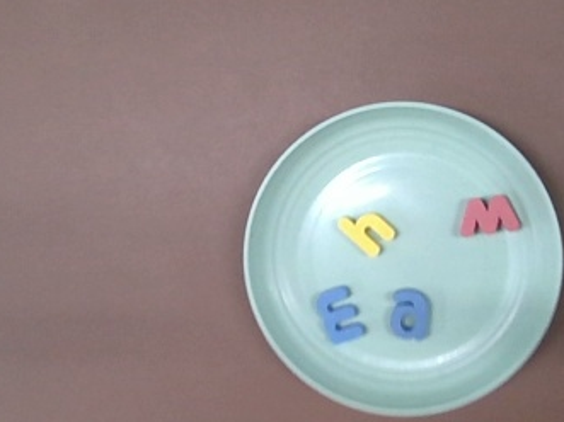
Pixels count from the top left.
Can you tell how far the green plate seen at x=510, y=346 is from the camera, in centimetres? I'd estimate 40.5 centimetres.
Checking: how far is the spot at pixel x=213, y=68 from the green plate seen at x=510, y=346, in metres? Best guess: 0.267 metres.
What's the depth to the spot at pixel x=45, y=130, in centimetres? It's 49.3 centimetres away.
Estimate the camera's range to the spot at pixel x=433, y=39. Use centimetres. I'd estimate 41.9 centimetres.
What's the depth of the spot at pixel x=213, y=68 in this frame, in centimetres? That's 45.7 centimetres.
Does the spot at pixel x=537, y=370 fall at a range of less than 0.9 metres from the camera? Yes
